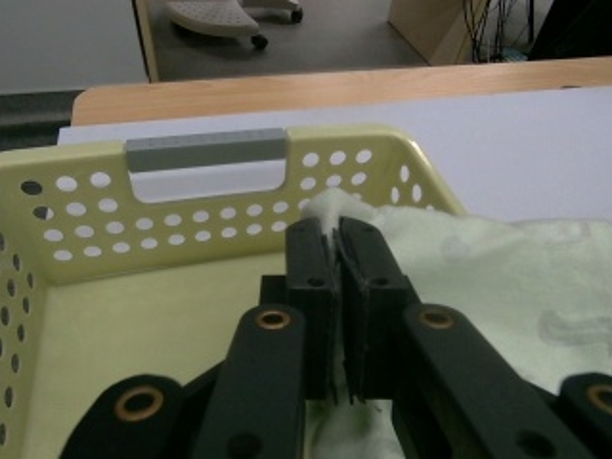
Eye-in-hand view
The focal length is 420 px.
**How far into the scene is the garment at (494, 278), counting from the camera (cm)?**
That's 9.8 cm.

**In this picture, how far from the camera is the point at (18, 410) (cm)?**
Looks like 17.3 cm.

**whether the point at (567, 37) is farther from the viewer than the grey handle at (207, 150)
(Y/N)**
Y.

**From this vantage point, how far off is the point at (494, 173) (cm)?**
That's 34.5 cm.

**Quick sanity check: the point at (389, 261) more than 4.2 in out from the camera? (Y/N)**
N.

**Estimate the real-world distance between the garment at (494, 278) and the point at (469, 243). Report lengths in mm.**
About 10 mm, straight-line.

